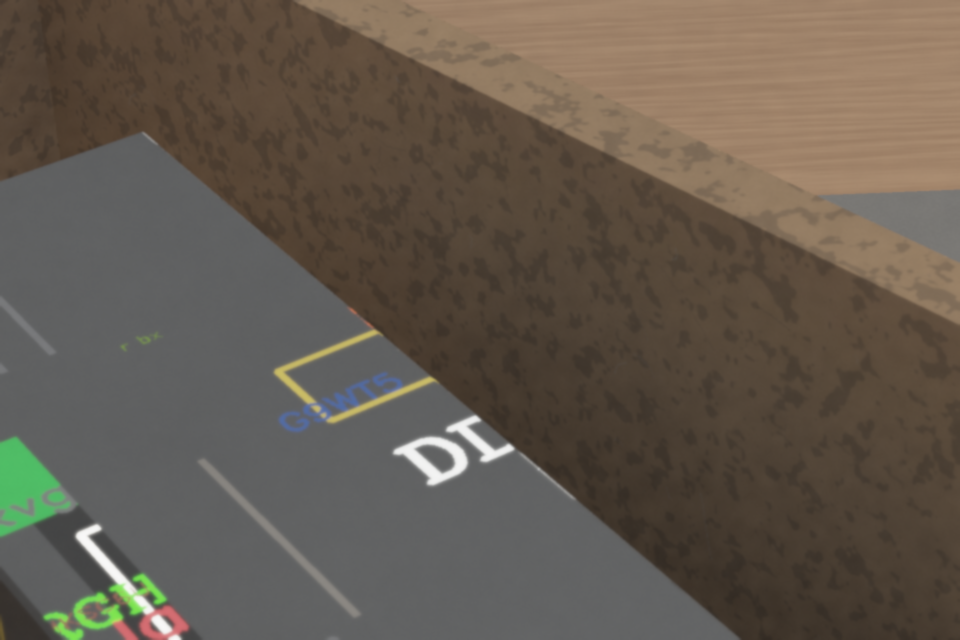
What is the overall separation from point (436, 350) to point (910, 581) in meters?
0.102

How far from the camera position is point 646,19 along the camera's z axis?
2.773 meters

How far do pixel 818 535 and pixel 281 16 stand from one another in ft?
0.415

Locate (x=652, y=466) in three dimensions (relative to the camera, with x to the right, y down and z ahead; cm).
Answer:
(2.7, 2.3, 43.5)

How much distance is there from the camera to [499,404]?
459 millimetres

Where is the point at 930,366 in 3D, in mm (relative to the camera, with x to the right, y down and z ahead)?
(62, 6, 378)

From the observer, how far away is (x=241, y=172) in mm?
489

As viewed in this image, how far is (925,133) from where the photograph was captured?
2570mm

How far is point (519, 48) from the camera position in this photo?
107.59 inches

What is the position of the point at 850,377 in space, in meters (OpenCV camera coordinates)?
(0.052, 0.008, 0.391)

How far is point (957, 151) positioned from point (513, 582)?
7.403 ft

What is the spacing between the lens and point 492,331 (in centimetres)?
45.2

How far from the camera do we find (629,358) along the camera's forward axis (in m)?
0.428

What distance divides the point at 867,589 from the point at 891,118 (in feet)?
7.292

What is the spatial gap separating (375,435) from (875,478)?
7.9 cm

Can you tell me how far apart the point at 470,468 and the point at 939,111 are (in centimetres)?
230.0

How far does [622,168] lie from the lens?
0.409 metres

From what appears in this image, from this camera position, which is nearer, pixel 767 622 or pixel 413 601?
pixel 413 601

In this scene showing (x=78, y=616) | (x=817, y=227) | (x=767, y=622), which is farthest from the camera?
(x=767, y=622)

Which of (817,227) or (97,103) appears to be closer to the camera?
(817,227)

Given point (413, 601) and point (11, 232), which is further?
point (11, 232)

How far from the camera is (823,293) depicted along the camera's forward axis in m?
0.388

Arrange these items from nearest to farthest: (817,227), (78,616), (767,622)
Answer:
(78,616), (817,227), (767,622)
